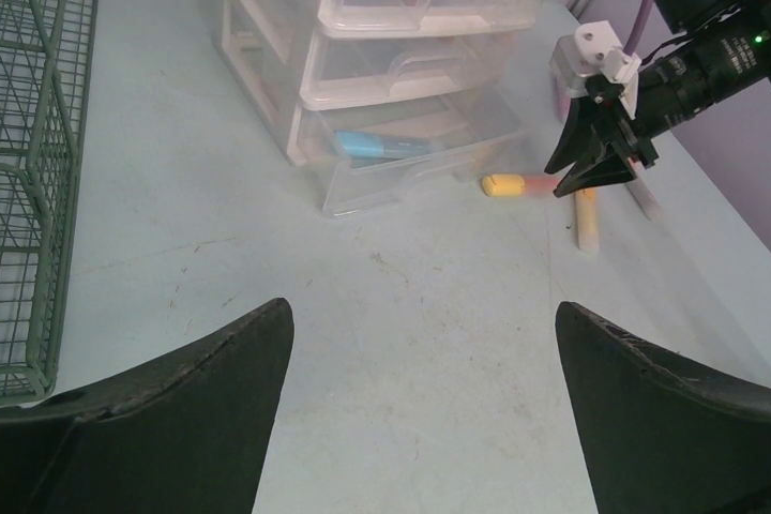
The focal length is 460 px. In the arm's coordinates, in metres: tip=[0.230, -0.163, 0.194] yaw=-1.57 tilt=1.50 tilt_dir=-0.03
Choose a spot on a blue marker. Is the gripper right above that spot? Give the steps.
Blue marker: at (375, 145)
Where the gripper would land: (310, 444)
Error right in the image ≈ 0.017 m
Error up in the image ≈ 0.256 m
Image right, in the arm's axes = (cos(yaw), sin(yaw)) = (cos(-1.57), sin(-1.57)) = (0.001, -1.000)
Image up, in the arm's axes = (-sin(yaw), cos(yaw)) = (1.000, 0.001)
Move = error right * image right + error up * image up = 0.017 * (0.001, -1.000) + 0.256 * (1.000, 0.001) = (0.256, -0.017) m
New position = tip + move = (0.230, -0.163) + (0.256, -0.017) = (0.486, -0.180) m
Length of the move = sqrt(0.256^2 + (-0.017)^2) = 0.257 m
Lined up (within 0.02 m)? 0.257 >= 0.02, so no
